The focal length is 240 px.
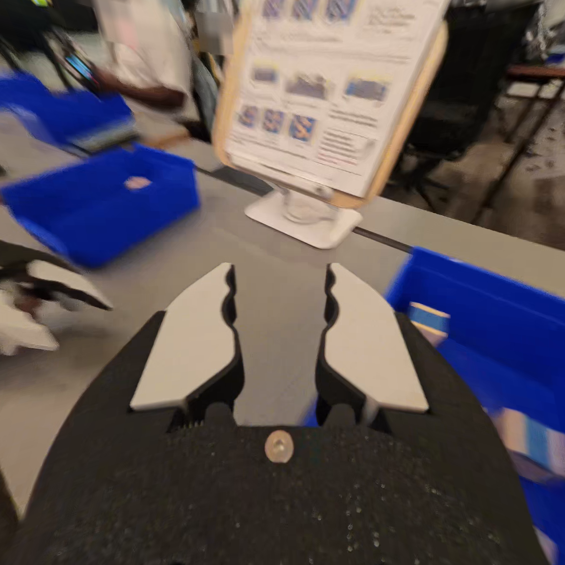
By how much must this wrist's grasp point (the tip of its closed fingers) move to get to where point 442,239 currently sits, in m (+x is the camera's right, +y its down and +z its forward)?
(0.326, -0.078, 0.338)

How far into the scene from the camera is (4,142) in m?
0.820

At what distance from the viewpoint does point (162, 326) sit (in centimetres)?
8.4

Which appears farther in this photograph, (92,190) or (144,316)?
(92,190)

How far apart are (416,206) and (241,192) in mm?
1755

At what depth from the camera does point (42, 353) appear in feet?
1.048

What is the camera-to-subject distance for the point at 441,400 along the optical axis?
0.203 feet

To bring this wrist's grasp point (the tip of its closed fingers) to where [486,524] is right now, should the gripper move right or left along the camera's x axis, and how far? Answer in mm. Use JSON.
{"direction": "right", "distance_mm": 35}

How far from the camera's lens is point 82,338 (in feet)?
1.099

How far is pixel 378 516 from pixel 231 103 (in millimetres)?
543

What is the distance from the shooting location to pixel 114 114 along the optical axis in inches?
34.08

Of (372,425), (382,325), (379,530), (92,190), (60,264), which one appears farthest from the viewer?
(92,190)

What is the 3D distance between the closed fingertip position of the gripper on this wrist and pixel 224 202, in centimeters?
50.7

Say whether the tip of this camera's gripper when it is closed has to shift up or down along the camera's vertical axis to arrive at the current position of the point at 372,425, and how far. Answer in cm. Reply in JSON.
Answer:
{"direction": "down", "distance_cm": 4.9}

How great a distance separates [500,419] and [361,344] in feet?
0.880

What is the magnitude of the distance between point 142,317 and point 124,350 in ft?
1.077

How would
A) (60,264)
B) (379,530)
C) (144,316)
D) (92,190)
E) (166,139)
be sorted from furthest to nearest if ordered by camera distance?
(166,139)
(92,190)
(144,316)
(60,264)
(379,530)

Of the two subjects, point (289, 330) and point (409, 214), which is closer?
point (289, 330)

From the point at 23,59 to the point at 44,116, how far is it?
3.223 metres

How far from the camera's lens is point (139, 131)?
87.6 cm

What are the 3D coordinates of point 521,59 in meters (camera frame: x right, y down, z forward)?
(1.307, -1.219, 1.295)

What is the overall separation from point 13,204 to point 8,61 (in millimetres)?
3735

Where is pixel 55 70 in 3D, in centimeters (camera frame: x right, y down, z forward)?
(-258.0, -241.3, 269.4)

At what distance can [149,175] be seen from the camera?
61.3cm

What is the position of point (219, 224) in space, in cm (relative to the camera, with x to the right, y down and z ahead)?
(-13.9, -12.8, 52.5)

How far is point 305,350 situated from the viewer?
0.320 metres

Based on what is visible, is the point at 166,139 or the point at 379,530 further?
the point at 166,139
